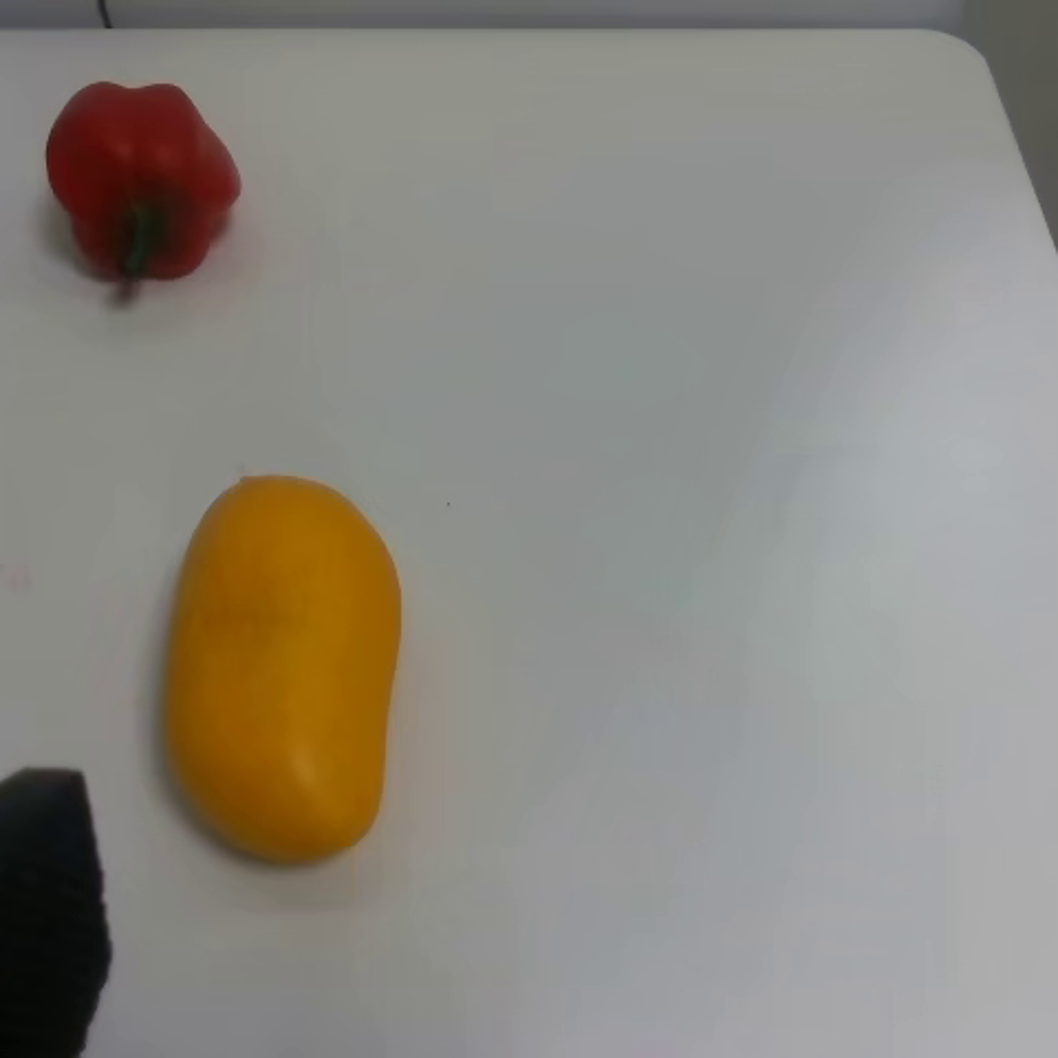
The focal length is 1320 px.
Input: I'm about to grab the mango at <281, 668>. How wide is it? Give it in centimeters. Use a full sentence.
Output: From the image, the width of the mango at <281, 668> is estimated at 6.5 cm.
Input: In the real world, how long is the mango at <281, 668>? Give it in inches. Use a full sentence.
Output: The overall length of the mango at <281, 668> works out to 4.5 in.
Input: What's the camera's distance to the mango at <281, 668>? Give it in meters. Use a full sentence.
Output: The mango at <281, 668> is at a depth of 0.364 m.
